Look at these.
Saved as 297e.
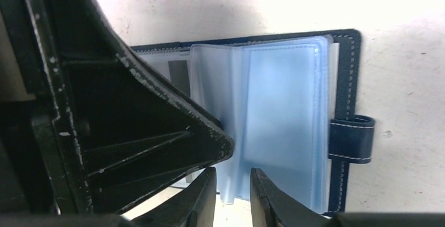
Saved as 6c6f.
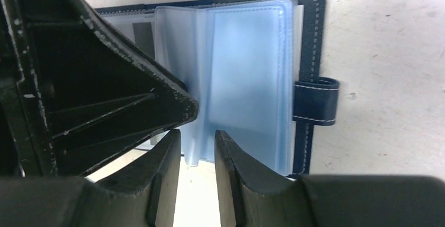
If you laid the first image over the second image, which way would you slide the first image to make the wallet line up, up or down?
up
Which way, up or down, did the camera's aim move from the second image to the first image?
up
